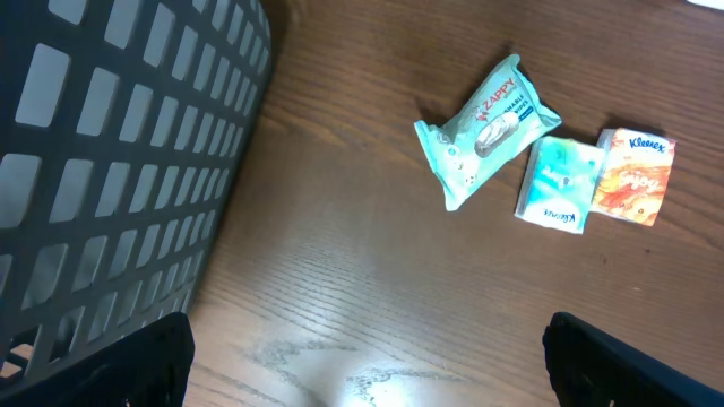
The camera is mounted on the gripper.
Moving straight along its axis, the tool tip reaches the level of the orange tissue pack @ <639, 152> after 21 cm.
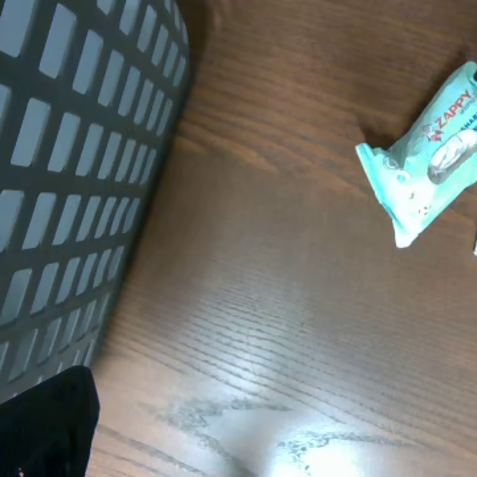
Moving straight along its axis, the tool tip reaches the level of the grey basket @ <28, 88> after 9 cm.
